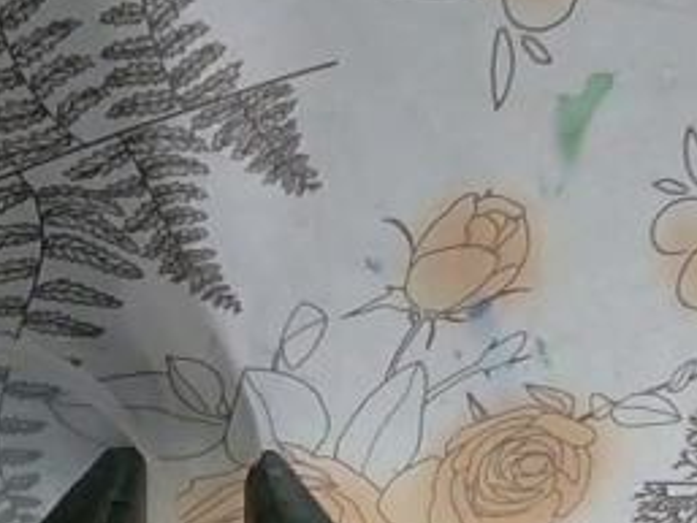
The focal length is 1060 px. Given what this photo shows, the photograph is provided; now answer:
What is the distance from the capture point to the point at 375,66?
135 millimetres

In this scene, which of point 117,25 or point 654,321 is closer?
point 117,25

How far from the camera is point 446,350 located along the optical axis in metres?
0.154

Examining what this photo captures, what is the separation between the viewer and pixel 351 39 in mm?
132

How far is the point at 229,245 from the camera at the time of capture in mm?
138

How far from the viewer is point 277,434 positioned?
15.2 cm

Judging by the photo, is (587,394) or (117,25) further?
(587,394)

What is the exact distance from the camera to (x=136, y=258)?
135 millimetres

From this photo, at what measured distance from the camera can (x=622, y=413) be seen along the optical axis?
0.551ft

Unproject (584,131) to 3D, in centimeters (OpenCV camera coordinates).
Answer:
(3.1, -1.7, 14.7)

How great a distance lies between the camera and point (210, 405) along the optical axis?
0.147 m

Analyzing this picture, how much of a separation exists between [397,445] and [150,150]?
0.059 metres

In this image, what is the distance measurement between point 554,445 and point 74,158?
86mm

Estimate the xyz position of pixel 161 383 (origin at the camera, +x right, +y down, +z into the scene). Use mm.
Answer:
(-26, 17, 144)

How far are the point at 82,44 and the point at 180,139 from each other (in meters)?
0.017

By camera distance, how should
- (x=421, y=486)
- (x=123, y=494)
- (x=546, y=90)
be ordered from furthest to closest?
(x=421, y=486) → (x=546, y=90) → (x=123, y=494)

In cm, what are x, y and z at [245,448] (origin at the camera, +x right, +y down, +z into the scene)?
(-1.5, 2.7, 15.1)

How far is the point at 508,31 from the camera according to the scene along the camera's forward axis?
0.138m

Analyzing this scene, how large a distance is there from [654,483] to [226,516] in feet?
0.230

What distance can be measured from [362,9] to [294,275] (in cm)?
3.5

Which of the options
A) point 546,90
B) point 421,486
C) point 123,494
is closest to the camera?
point 123,494

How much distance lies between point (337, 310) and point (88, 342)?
0.113 feet
